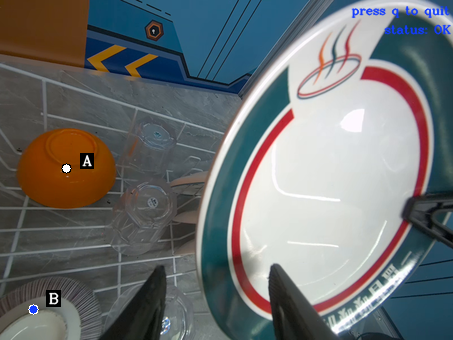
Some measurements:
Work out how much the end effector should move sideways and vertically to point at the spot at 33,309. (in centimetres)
16.6 left / 9.7 down
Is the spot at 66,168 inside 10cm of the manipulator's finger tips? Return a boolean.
false
